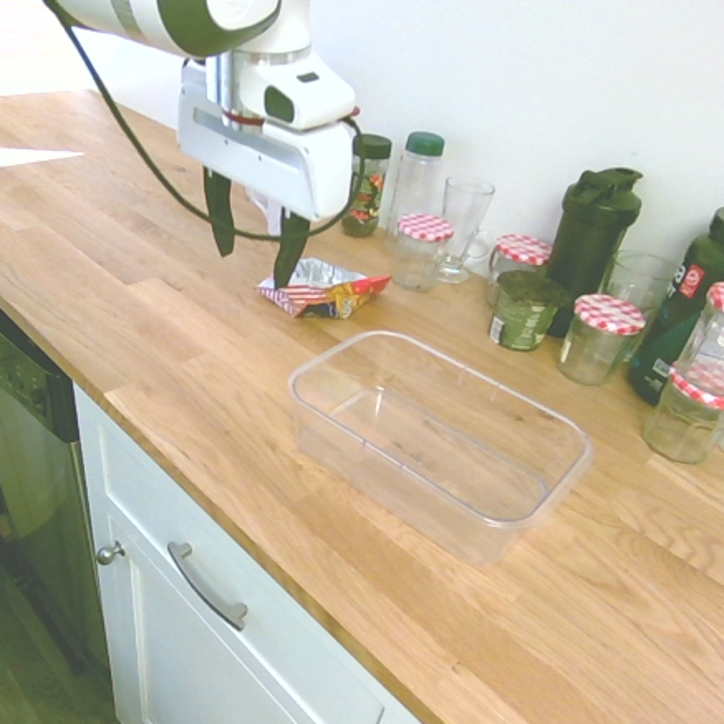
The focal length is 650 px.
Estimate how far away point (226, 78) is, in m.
0.521
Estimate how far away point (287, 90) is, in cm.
50.3
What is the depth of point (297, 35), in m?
0.504
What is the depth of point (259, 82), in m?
0.507
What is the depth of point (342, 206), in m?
0.562
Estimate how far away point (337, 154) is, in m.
0.529
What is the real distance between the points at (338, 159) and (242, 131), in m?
0.102
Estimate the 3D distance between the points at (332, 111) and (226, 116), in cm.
10.4
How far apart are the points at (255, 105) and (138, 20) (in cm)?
11.7
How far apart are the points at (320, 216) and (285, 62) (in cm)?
12.1
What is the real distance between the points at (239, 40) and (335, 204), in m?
0.156
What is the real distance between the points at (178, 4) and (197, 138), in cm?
21.5
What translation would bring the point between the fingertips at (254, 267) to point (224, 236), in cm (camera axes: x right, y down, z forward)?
-3.1, -3.3, 0.1
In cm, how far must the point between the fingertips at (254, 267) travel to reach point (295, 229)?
9.4
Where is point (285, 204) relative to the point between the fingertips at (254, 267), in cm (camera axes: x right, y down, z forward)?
3.4, -3.5, -10.3
